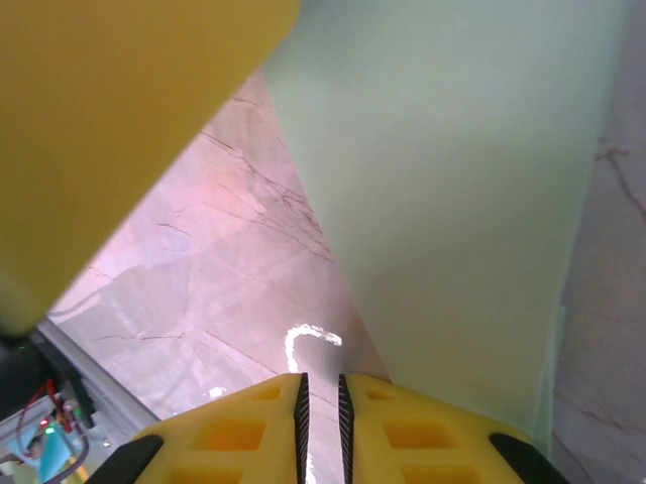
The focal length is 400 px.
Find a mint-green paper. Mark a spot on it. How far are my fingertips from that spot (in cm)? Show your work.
Where the fingertips would meet: at (324, 392), depth ≈ 9.3 cm
Mint-green paper: at (440, 120), depth ≈ 5.6 cm
Ahead = object depth - fingertip depth = 5.6 - 9.3 = -3.7 cm
Right of the fingertips ≈ 1.6 cm
Down from the fingertips ≈ -5.2 cm
Total distance = sqrt(ahead^2 + right^2 + down^2) = sqrt((-3.7)^2 + 1.6^2 + (-5.2)^2) = 6.6 cm
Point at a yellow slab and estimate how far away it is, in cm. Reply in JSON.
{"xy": [111, 85], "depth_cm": 2.5}
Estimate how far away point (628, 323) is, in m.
0.050
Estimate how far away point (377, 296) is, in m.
0.077
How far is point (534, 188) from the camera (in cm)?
5.1
